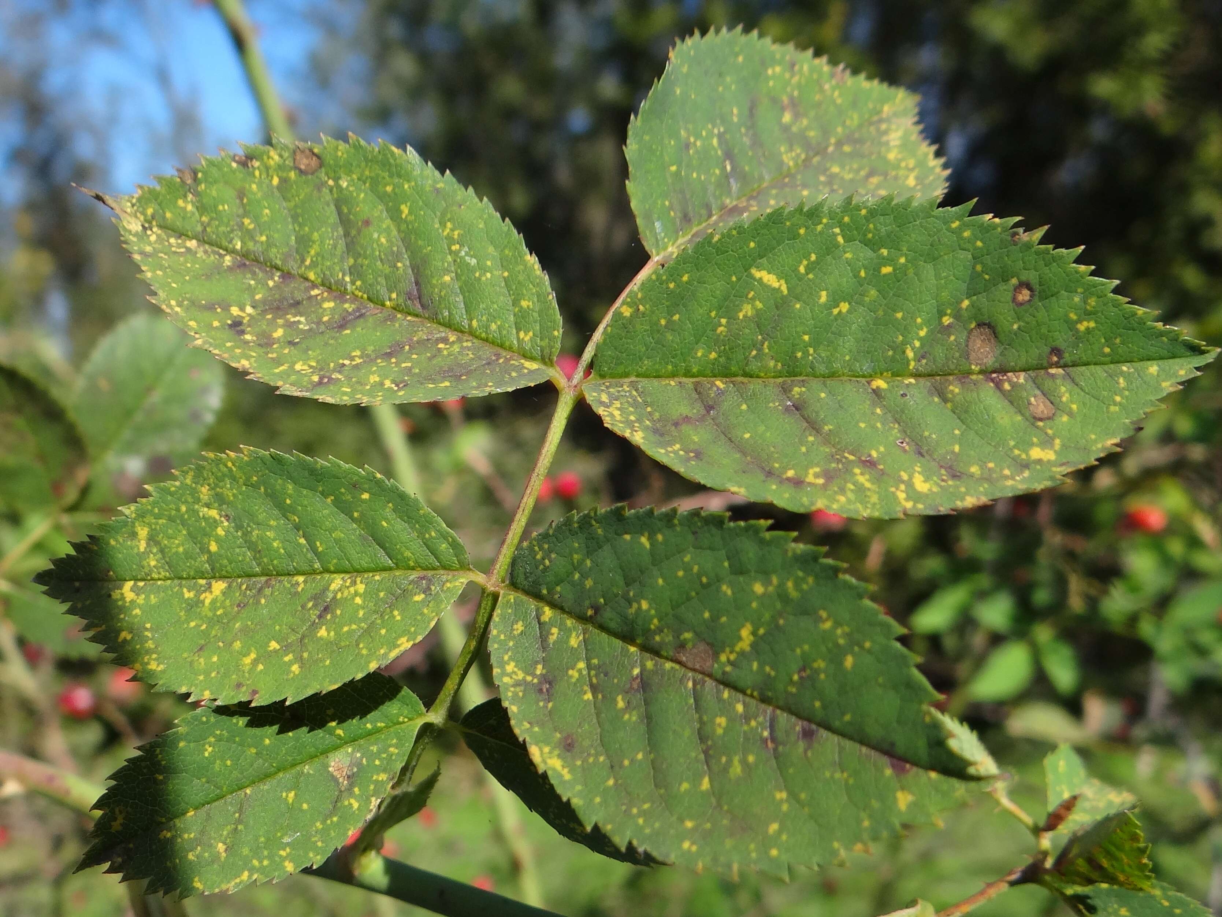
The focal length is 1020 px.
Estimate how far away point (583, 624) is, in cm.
5.7
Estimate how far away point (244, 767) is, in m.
0.06
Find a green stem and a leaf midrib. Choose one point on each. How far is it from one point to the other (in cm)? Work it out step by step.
Green stem: pixel (510, 546), depth ≈ 6.0 cm
Leaf midrib: pixel (918, 378), depth ≈ 5.9 cm
Gap in the image plane ≈ 2.6 cm
Depth gap = 6.0 - 5.9 = 0.1 cm
Distance = sqrt(gap in the image plane^2 + depth gap^2) = sqrt(2.6^2 + 0.1^2) = 2.6 cm
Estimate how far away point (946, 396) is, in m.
0.06
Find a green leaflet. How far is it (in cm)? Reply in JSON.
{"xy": [877, 361], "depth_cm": 5.9}
